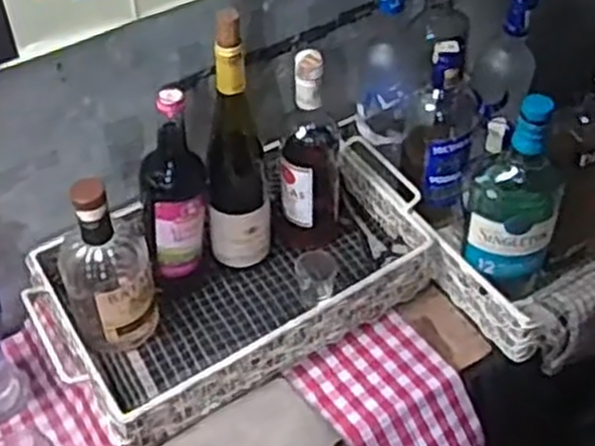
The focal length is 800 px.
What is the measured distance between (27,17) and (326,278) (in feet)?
1.475

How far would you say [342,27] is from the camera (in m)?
1.012

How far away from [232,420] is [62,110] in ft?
1.203

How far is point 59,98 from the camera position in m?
0.814

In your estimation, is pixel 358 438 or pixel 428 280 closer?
pixel 358 438

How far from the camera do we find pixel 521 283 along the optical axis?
3.094ft

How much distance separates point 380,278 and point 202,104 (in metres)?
0.287

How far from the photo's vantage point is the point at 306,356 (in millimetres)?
918

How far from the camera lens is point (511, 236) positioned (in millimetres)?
886

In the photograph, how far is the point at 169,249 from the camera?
0.904m

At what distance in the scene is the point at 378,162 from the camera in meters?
1.017

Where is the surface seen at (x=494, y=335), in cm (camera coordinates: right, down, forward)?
(22.5, 12.7, 92.9)

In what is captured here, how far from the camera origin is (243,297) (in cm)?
98.5

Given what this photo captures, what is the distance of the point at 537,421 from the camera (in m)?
1.253

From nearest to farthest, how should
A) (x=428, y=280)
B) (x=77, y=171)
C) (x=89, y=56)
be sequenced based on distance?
1. (x=89, y=56)
2. (x=77, y=171)
3. (x=428, y=280)

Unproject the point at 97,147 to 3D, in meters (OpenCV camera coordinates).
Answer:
(-0.220, -0.084, 0.889)

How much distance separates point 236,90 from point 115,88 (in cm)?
13.8

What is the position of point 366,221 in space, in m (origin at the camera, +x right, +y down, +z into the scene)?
(0.088, -0.002, 1.023)

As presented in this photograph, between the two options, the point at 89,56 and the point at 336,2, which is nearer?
the point at 89,56

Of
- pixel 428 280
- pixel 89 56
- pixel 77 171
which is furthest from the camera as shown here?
pixel 428 280

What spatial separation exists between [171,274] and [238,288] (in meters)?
0.099

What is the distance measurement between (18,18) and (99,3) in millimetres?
79

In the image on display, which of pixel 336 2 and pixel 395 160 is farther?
pixel 395 160
